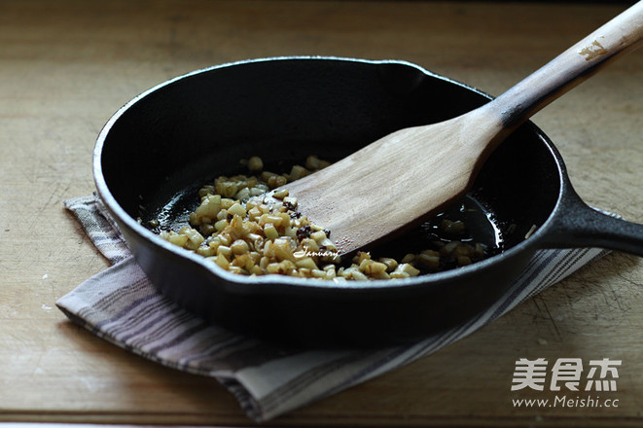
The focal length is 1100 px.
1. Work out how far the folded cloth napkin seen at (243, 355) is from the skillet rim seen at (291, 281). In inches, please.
2.3
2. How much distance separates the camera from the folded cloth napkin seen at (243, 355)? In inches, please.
20.0
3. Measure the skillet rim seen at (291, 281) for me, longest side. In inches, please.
7.8
